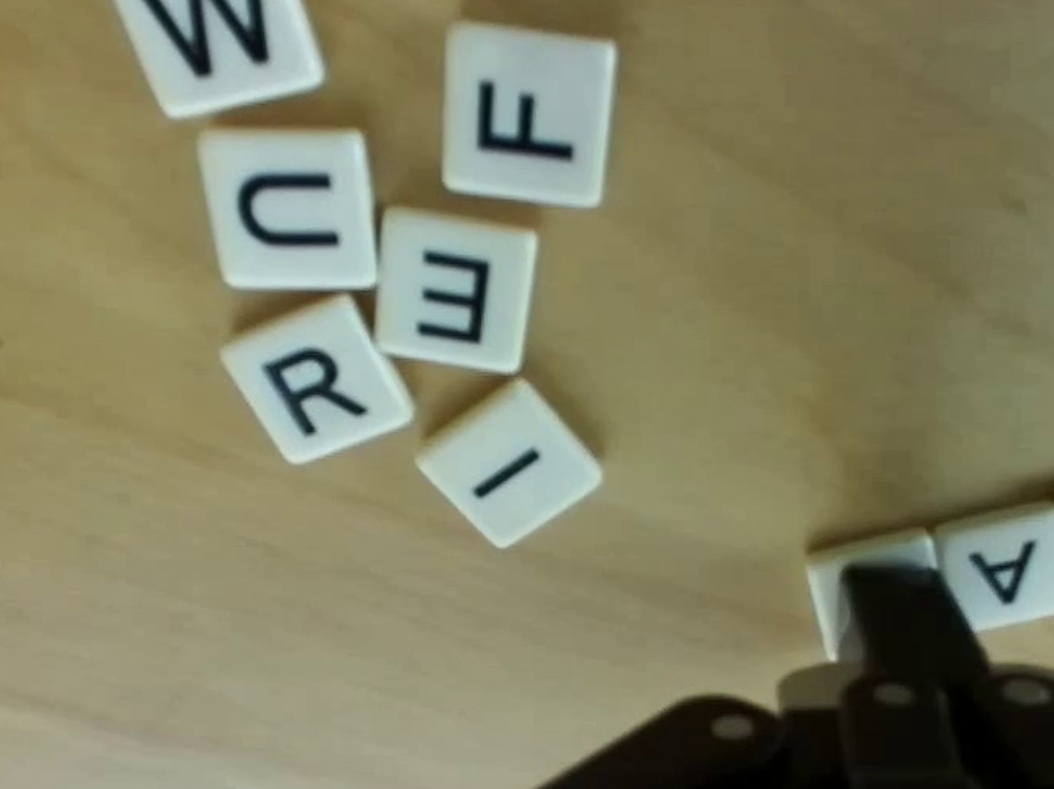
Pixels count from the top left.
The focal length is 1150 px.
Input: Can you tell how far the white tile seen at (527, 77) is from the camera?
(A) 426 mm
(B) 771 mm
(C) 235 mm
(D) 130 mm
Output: D
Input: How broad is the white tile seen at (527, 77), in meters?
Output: 0.019 m
